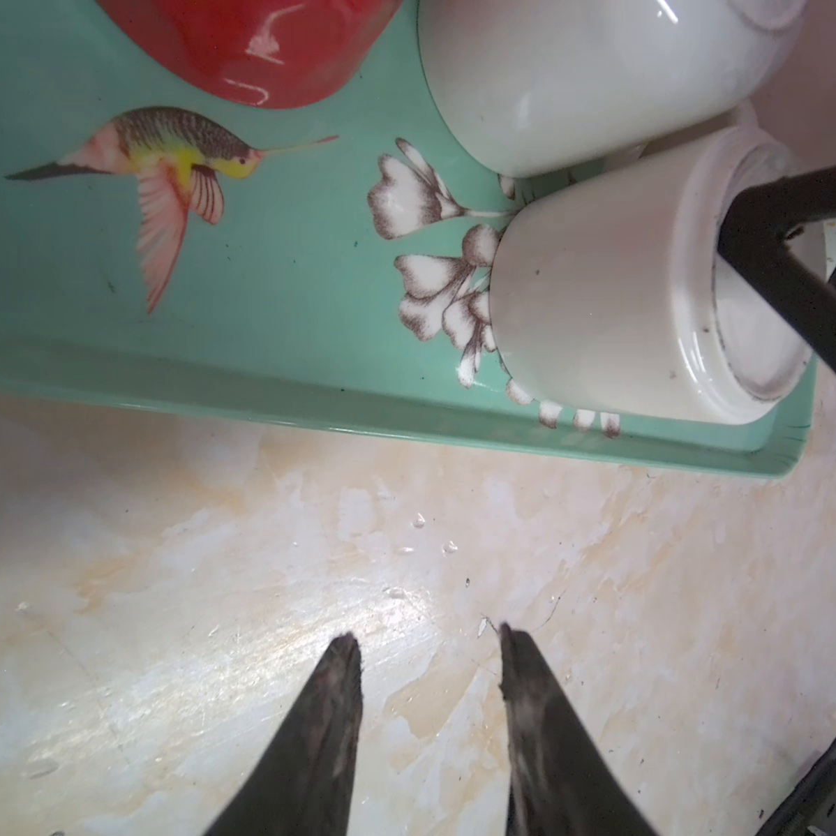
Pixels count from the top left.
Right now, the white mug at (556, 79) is 146 mm from the gripper tips.
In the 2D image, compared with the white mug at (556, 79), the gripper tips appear lower.
